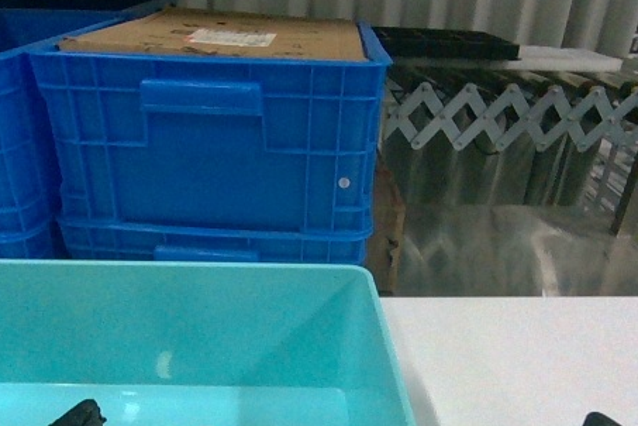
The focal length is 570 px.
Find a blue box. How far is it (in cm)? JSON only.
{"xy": [172, 141], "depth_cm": 51.7}
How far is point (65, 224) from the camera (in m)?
0.560
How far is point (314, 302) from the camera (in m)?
0.386
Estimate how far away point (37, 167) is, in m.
0.540
